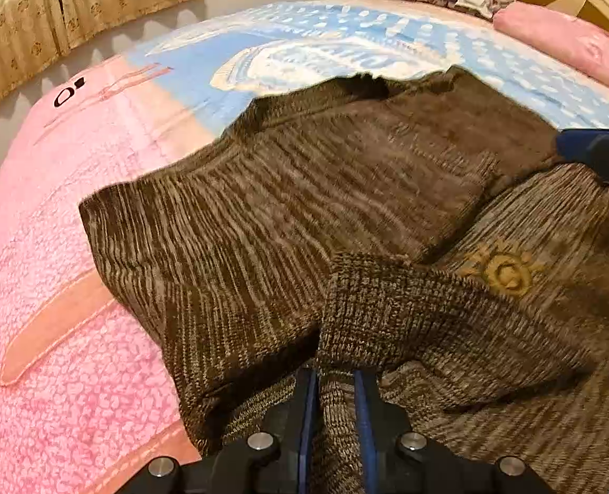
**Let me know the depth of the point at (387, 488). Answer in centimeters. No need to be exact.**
Looks like 6 cm.

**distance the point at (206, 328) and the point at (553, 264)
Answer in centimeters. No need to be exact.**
Best guess: 20 cm.

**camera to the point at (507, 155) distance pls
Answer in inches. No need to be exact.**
The point at (507, 155) sits about 9 in away.

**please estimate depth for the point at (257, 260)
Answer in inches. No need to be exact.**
The depth is 6 in.

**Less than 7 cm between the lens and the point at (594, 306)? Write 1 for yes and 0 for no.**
0

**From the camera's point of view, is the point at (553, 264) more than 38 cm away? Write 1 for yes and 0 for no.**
0

